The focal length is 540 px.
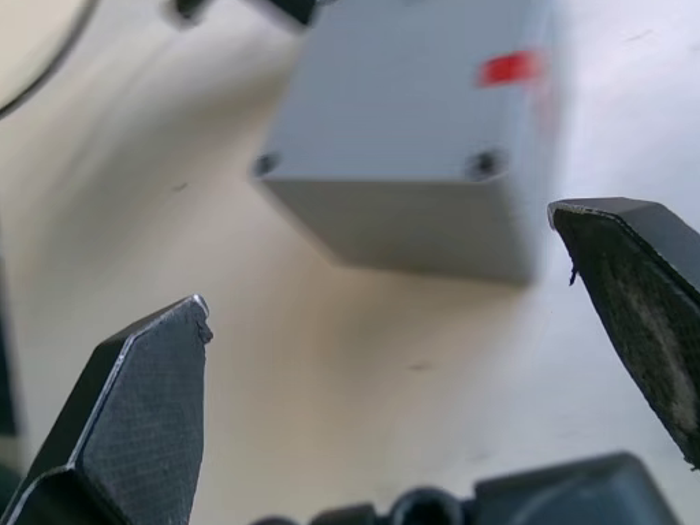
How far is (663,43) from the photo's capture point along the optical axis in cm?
16.9

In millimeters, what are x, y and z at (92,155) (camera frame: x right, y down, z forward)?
(-150, -62, 303)

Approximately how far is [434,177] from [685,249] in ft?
0.19

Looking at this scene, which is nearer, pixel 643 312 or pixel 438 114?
pixel 643 312

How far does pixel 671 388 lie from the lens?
7.6 cm

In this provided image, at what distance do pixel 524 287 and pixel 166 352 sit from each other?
105 mm

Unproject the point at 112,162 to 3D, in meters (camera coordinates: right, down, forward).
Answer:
(-0.132, -0.056, 0.290)

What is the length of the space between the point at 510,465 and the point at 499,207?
0.214ft

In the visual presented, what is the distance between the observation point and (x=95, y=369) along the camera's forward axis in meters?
0.08

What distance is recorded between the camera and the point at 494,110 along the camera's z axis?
0.12m

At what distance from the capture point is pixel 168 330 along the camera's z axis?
9.1cm

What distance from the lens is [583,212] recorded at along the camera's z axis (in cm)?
9.1

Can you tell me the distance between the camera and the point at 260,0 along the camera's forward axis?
22.3cm

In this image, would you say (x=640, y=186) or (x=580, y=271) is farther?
(x=640, y=186)

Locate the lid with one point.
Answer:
(417, 71)

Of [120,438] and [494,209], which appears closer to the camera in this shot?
[120,438]

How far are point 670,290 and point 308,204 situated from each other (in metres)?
0.10

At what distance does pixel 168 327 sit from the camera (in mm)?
92
